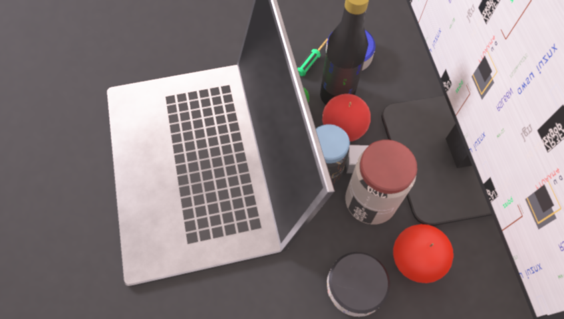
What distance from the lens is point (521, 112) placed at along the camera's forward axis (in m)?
0.558

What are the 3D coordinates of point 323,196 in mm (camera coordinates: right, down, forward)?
(46, 41, 537)

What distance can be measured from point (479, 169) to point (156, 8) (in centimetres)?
64.4

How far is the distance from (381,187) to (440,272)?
0.147 metres

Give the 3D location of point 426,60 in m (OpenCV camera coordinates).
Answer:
(0.262, -0.179, 0.872)

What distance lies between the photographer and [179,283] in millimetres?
692

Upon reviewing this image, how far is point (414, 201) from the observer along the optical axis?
0.742 m

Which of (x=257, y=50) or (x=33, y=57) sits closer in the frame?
(x=257, y=50)

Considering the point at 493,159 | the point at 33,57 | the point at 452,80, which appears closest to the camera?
the point at 493,159

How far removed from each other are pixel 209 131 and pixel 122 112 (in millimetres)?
151

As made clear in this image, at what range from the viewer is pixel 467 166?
2.522 ft

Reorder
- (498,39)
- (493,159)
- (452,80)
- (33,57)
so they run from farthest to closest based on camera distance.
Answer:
(33,57)
(452,80)
(493,159)
(498,39)

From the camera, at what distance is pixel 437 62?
0.749m

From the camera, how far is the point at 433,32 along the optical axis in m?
0.747

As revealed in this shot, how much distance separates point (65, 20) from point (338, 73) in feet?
1.751

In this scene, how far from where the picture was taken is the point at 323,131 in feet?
2.278

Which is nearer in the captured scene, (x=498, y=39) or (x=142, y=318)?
(x=498, y=39)

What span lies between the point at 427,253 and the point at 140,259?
1.321ft

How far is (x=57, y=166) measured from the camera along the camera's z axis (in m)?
0.770

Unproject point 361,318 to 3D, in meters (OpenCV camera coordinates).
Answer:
(0.111, 0.223, 0.674)

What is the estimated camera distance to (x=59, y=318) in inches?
26.33

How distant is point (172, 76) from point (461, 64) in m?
0.470
